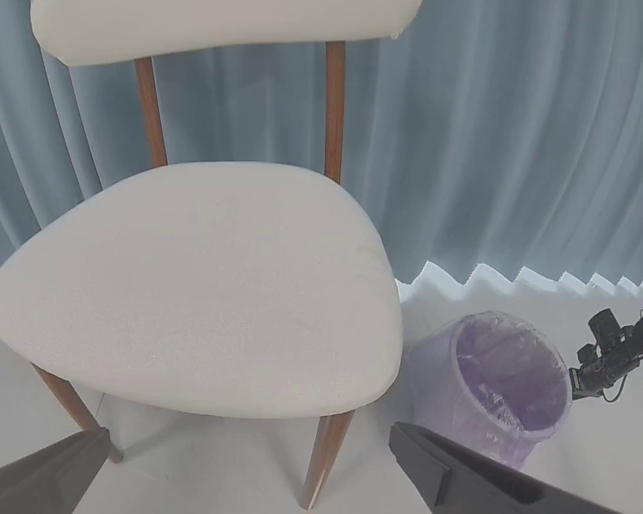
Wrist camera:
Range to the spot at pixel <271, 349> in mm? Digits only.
189
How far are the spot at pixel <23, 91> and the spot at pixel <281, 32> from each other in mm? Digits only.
579
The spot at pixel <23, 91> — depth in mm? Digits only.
397
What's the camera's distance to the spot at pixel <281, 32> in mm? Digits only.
324
